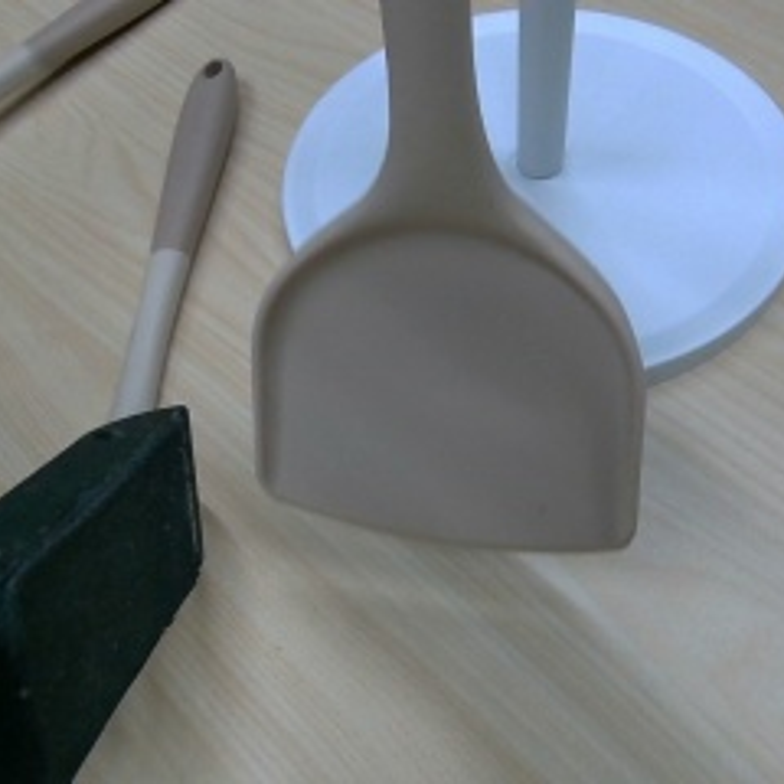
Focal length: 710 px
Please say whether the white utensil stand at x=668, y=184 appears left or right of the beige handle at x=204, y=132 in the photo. right
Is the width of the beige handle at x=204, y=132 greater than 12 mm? yes
